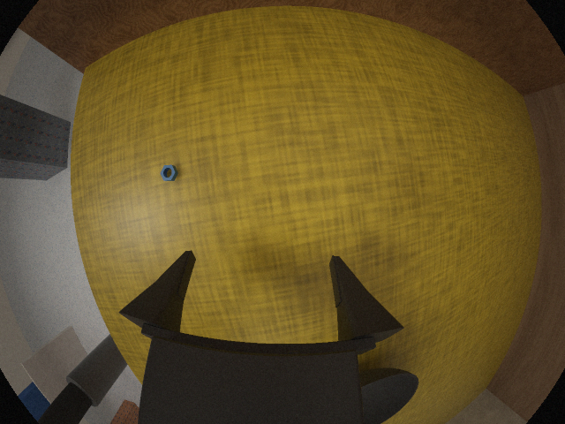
left/right distance from the fingertips to the bowl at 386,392

161 mm to the right

what sideways move puts the gripper in line with the nut?

86 mm to the left

Please estimate how far the nut lies ahead of the gripper tips along its pointing axis.

about 66 mm

how much left or right till im lined up with the point at 496,238

378 mm to the right

Determine if the end effector, advanced 100 mm along its pointing direction, would still be short of the point at 442,200. (Y/N)

N

how far is the hand from the point at 469,190 at the finger tips

about 276 mm

